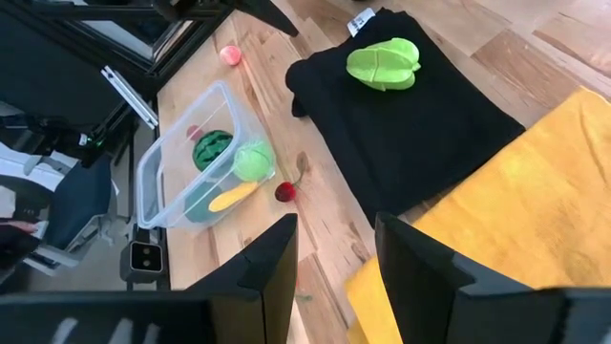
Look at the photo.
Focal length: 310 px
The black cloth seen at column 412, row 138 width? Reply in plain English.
Just about 5.5 inches.

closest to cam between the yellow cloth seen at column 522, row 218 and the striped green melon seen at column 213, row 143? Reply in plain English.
The yellow cloth is closer.

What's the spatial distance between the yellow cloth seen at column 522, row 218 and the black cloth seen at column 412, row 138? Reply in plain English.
Somewhere around 4.2 inches.

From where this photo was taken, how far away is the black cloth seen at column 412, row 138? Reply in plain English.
11.0 inches or so.

